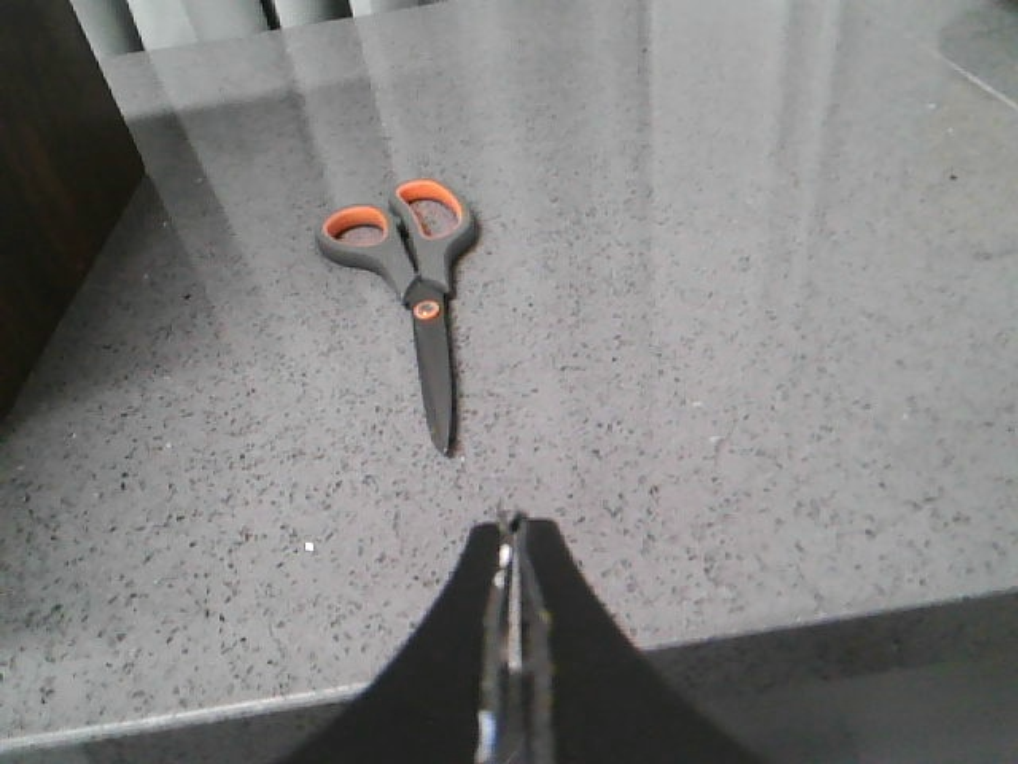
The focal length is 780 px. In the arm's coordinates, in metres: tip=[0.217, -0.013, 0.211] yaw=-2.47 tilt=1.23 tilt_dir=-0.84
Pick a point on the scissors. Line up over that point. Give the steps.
Scissors: at (361, 234)
Spot straight below the gripper: below the picture
Offset right in the picture ≈ -0.095 m
Offset up in the picture ≈ 0.289 m
Picture right, in the arm's axes = (cos(yaw), sin(yaw)) = (cos(-2.47), sin(-2.47)) = (-0.783, -0.622)
Picture up, in the arm's axes = (-sin(yaw), cos(yaw)) = (0.622, -0.783)
Move = offset right × picture right + offset up × picture up = -0.095 × (-0.783, -0.622) + 0.289 × (0.622, -0.783) = (0.254, -0.167) m
New position = tip + move = (0.217, -0.013) + (0.254, -0.167) = (0.471, -0.180) m
Distance to move = √(0.254² + (-0.167)²) = 0.304 m
Lined up to begin with (within 0.02 m)? 0.304 ≥ 0.02, so no
